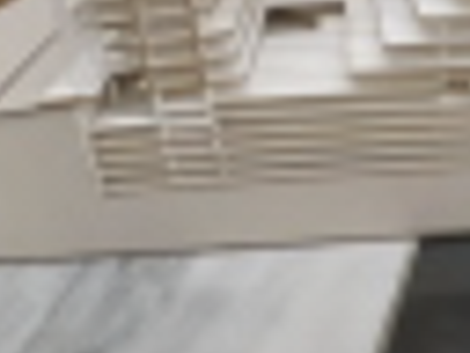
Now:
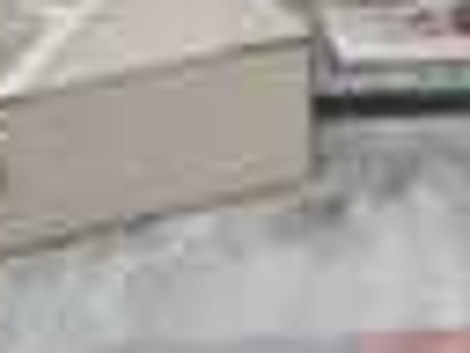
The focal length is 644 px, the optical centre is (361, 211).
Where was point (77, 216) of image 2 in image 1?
out of view
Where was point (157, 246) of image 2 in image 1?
out of view
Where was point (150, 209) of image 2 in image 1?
out of view
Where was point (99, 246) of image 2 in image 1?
out of view
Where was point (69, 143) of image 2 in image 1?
out of view
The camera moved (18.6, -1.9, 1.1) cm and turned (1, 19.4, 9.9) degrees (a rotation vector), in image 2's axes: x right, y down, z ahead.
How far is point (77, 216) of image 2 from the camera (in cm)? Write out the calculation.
In image 1: out of view, so can't triangulate
Depth by eye ≈ 31.6 cm
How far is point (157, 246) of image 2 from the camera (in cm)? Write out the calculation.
In image 1: out of view, so can't triangulate
Depth by eye ≈ 32.1 cm
